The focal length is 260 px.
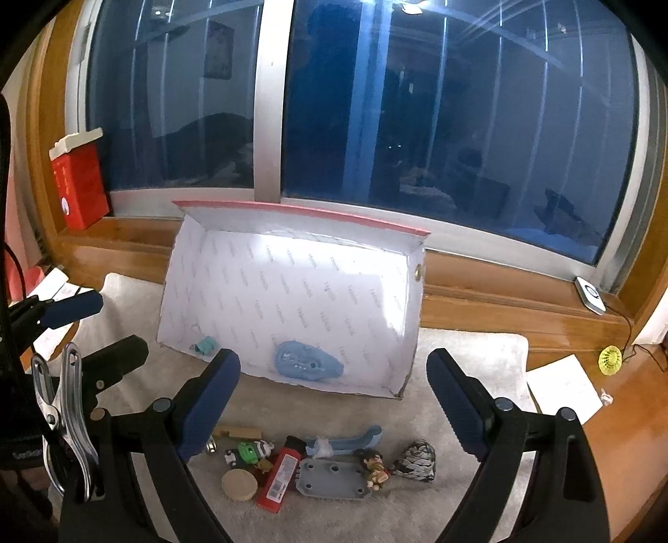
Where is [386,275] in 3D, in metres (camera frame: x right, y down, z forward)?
(0.061, -0.005, 0.294)

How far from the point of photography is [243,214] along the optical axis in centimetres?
25.0

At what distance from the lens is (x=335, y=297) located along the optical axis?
0.950 feet

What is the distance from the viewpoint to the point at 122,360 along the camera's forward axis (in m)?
0.09

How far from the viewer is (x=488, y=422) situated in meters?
0.06

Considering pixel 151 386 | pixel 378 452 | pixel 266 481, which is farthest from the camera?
pixel 151 386

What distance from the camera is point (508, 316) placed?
0.964ft

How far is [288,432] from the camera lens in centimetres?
21.5

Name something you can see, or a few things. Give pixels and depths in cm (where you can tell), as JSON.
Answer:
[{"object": "red box", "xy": [79, 184]}, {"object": "grey plate", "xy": [332, 480], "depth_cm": 17.3}, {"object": "red lighter", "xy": [279, 480], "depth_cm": 16.1}, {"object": "white cardboard box", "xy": [292, 288], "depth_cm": 29.3}, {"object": "green binder clip", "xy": [206, 345], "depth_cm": 26.6}, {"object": "blue tape dispenser", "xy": [307, 366], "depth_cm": 26.2}]

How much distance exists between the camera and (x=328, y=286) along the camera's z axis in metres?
0.29

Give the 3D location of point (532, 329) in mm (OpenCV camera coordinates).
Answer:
(304, 76, 301)

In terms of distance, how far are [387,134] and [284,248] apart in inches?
8.11

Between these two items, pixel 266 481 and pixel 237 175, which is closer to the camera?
pixel 266 481

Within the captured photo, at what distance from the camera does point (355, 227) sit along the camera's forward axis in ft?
0.80

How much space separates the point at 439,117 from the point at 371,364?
0.33m

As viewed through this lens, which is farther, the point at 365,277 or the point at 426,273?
the point at 426,273

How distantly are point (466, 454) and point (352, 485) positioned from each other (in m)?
0.13

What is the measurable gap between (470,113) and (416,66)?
0.10 metres
